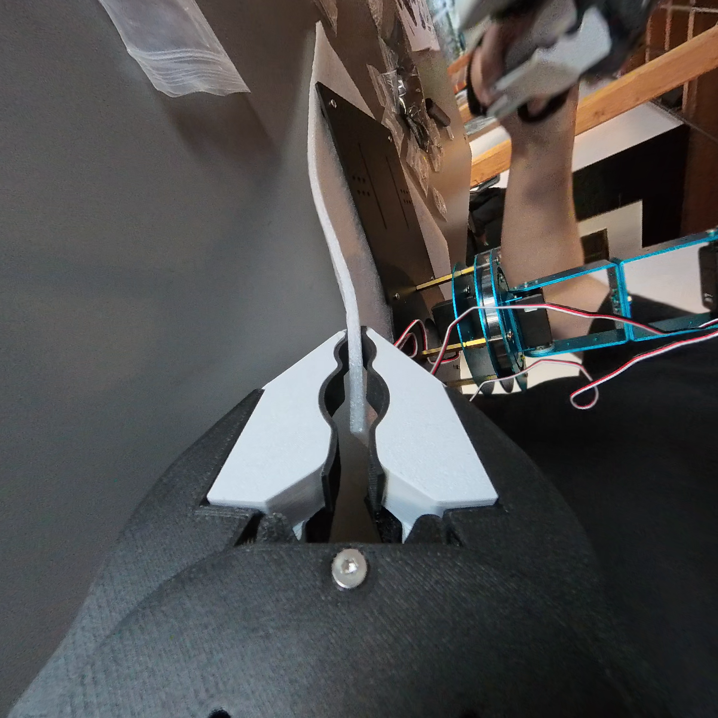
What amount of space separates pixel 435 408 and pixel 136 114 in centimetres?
14.3

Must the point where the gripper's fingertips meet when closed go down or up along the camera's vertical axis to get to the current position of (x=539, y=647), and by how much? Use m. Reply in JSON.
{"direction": "down", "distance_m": 0.054}

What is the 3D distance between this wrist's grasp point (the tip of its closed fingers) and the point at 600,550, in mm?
288

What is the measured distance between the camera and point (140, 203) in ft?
0.331

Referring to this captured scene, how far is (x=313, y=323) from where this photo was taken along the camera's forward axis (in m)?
0.161

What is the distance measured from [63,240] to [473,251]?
11.883 feet

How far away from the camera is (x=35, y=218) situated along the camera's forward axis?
79mm

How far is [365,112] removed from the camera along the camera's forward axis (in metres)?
0.274

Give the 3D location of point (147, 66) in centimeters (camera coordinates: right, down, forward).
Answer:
(-7.7, -10.7, 11.0)

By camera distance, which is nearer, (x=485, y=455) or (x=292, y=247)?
(x=485, y=455)

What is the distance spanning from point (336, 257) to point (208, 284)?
2.85 inches

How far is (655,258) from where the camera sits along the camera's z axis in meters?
2.636

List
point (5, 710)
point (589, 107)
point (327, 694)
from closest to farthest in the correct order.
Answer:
point (327, 694)
point (5, 710)
point (589, 107)

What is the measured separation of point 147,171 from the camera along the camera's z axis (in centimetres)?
10.5

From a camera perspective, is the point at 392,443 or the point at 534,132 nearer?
the point at 392,443

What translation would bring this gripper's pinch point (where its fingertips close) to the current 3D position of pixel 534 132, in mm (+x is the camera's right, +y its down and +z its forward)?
(167, -201, 134)

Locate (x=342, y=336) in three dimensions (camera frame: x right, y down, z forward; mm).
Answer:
(-7, -9, 124)

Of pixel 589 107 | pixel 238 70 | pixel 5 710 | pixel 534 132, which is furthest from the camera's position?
pixel 589 107

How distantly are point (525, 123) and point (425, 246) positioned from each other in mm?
135

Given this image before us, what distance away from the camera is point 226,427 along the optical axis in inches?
3.24

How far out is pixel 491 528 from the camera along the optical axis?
0.194 feet

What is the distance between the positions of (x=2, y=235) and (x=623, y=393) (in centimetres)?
33.7

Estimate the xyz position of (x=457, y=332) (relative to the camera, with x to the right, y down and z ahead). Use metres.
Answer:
(0.076, -0.020, 0.232)

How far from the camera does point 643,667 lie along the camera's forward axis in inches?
1.69

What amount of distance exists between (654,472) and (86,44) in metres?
0.337

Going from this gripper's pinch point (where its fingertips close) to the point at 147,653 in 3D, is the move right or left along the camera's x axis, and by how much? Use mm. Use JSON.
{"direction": "left", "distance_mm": 29}

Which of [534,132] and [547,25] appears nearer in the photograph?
[547,25]
